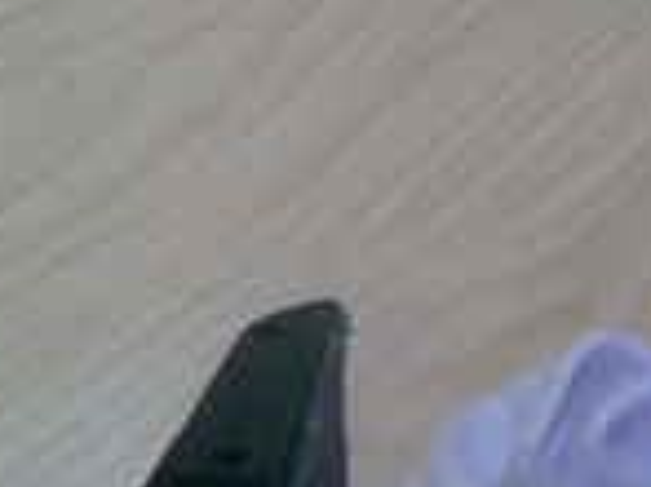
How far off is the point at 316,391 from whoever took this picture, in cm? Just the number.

8.7

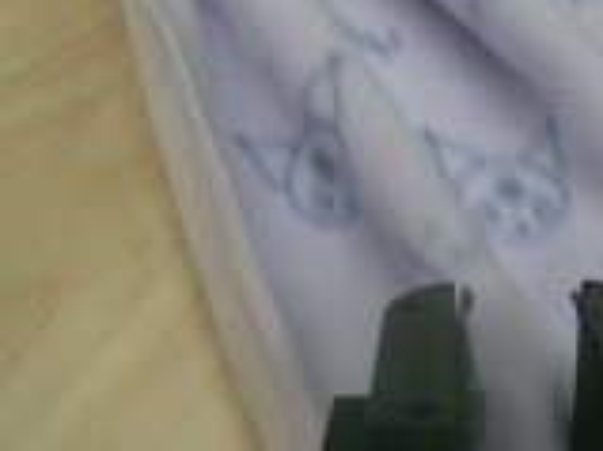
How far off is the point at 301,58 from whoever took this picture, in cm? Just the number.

13.5

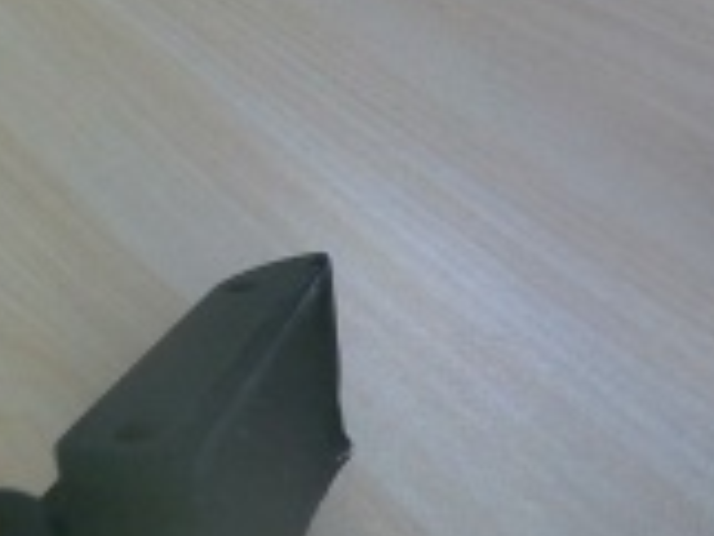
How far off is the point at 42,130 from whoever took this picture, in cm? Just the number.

21.2

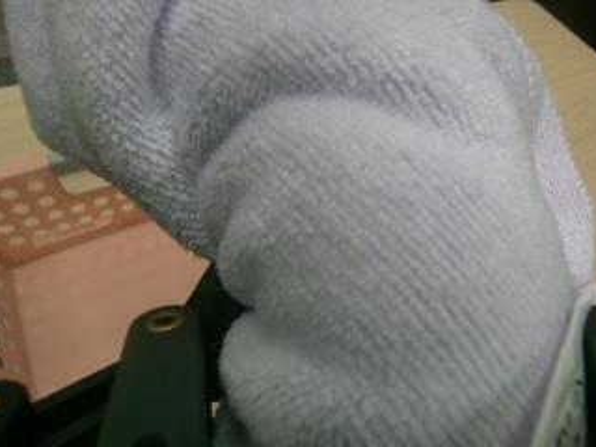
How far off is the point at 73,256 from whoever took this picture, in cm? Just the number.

32.3

